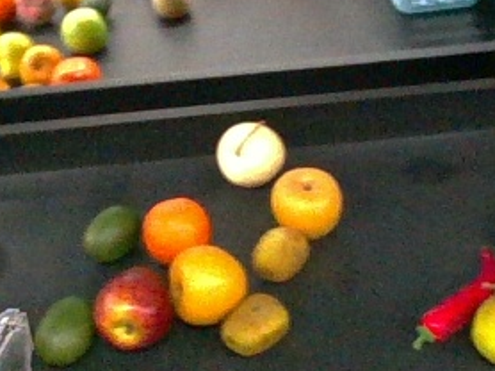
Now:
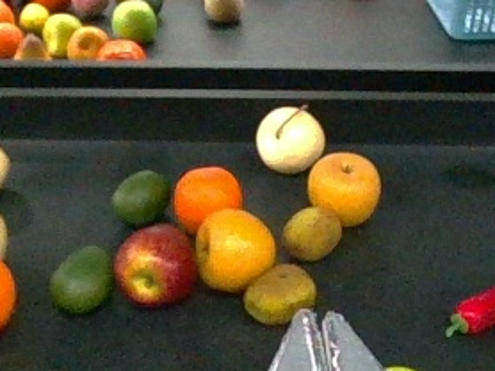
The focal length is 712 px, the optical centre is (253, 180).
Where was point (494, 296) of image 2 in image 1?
[455, 305]
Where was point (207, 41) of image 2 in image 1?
[159, 44]
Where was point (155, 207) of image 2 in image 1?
[127, 243]
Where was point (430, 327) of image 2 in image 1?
[398, 338]
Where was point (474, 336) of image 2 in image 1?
[440, 344]
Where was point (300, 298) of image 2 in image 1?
[273, 328]
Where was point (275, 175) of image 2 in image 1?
[239, 190]
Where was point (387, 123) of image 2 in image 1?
[343, 124]
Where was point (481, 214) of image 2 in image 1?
[440, 211]
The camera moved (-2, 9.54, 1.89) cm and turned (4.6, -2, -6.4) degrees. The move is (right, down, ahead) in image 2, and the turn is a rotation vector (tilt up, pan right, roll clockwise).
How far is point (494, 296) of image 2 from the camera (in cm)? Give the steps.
Match in image 1: (455, 305)
Lens distortion: small
With the camera's turn undone = (455, 305) rotated by (-4.6, 2, 6.4) degrees = (467, 390)
Disparity in y = 390 − 296 = 94 px
Pixels from centre = 390 − 180 = 210 px
Depth = (focal length × move down − pixels from centre × move ahead) / disparity = (712 × 9.54 − 210 × 1.89) / 94 = (6792.48 − 396.9) / 94 = 6395.58 / 94 = 68.0 cm
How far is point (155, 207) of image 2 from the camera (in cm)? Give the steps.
Match in image 1: (127, 243)
Lens distortion: small
With the camera's turn undone = (127, 243) rotated by (-4.6, 2, 6.4) degrees = (142, 287)
Disparity in y = 287 − 207 = 80 px
Pixels from centre = 287 − 180 = 107 px
Depth = (focal length × move down − pixels from centre × move ahead) / disparity = (712 × 9.54 − 107 × 1.89) / 80 = (6792.48 − 202.23) / 80 = 6590.25 / 80 = 82.4 cm
